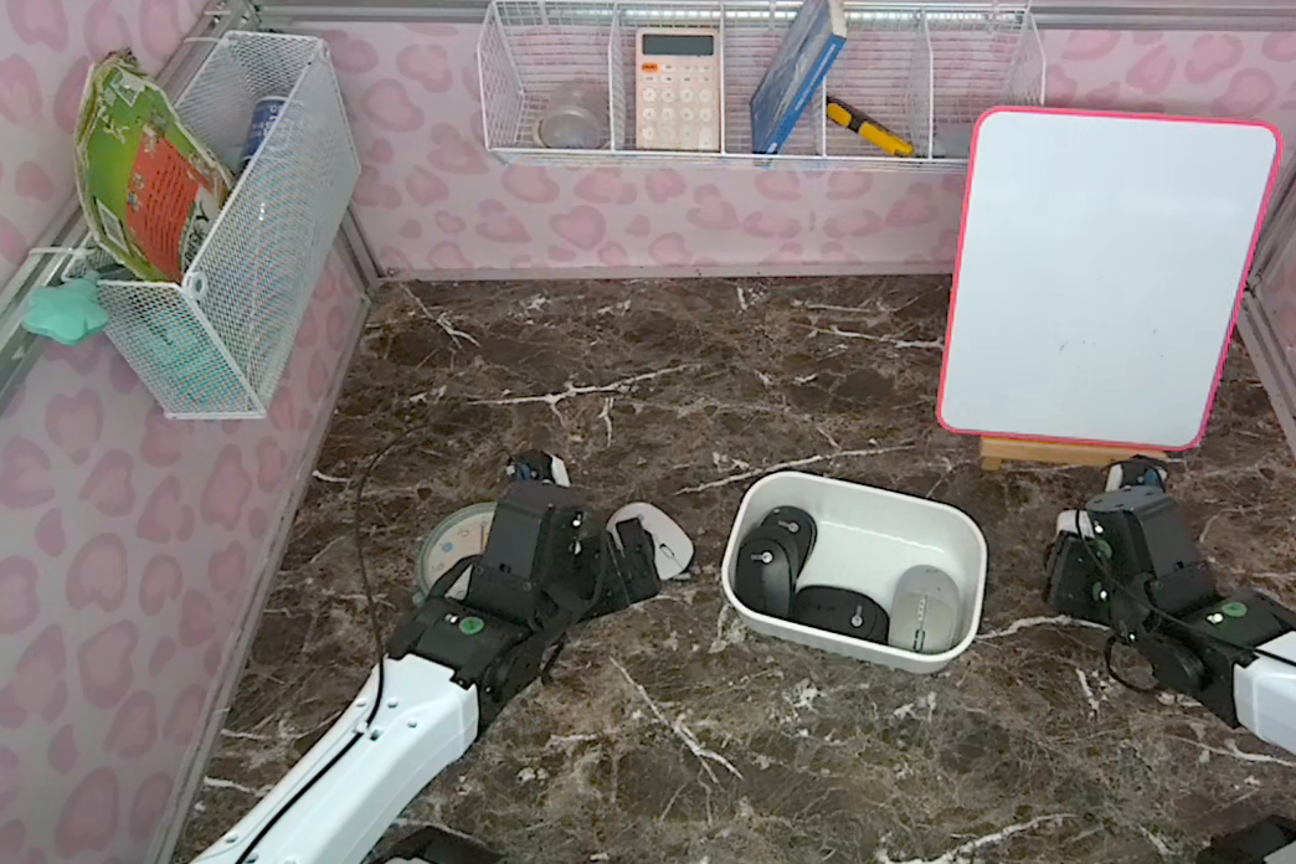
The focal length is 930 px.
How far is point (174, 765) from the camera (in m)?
0.89
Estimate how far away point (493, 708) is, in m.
0.59
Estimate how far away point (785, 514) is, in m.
0.97
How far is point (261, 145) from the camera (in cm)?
80.1
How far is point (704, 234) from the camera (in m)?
1.23
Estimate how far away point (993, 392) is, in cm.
99.1
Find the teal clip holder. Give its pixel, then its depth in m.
(80, 315), 0.638 m
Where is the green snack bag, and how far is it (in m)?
(144, 178), 0.751 m
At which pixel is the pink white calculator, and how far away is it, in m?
(678, 80), 0.966 m
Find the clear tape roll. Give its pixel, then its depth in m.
(564, 128), 0.992 m
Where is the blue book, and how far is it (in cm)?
(785, 93), 92.7 cm
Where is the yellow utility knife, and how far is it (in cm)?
(878, 135), 99.8 cm
